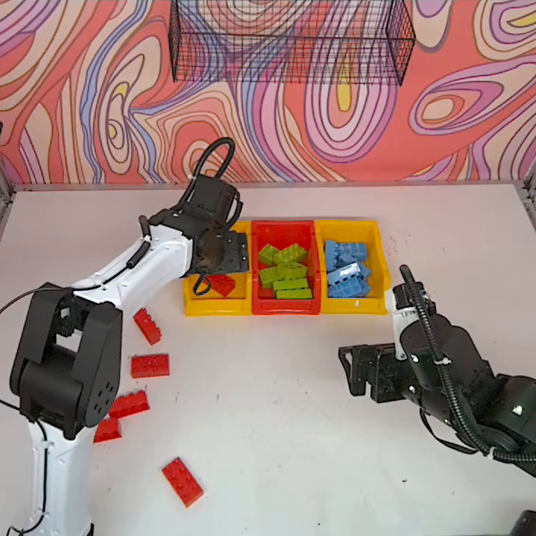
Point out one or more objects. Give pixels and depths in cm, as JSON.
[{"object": "red lego brick", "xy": [188, 490], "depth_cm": 81.3}]
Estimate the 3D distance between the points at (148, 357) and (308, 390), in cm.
27.7
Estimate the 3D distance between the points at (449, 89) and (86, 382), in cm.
90.9
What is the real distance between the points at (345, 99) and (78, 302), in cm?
76.4
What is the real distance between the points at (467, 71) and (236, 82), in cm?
44.9
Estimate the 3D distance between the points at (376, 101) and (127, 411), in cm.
76.3
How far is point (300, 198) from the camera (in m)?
1.278
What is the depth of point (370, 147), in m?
1.228
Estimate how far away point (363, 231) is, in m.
1.072
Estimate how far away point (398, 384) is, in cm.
68.0
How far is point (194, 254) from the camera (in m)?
0.730
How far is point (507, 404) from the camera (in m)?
0.553
